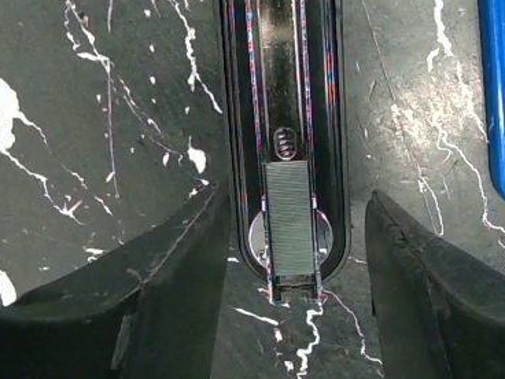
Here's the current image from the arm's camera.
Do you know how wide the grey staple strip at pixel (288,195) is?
1.2 centimeters
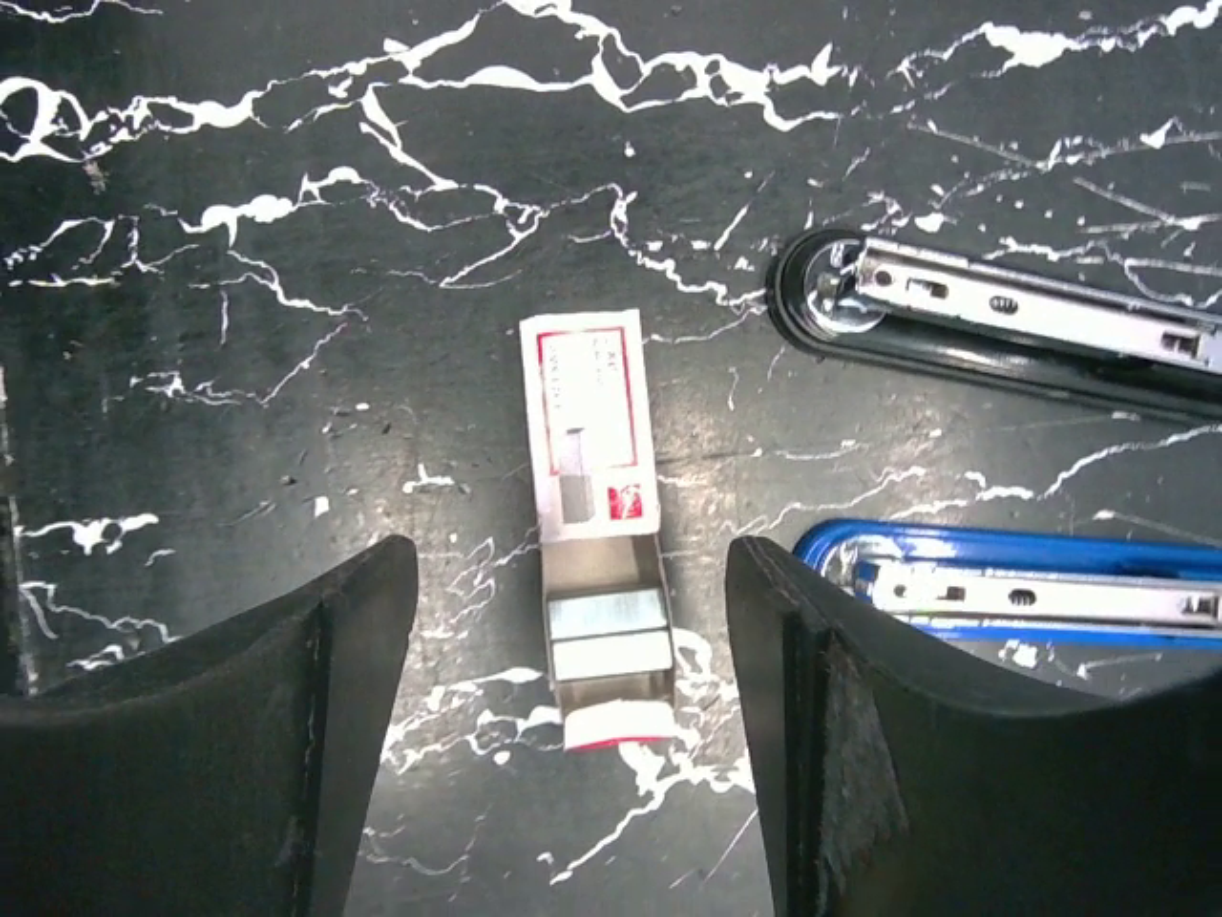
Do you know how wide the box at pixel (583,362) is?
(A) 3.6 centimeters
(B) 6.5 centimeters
A
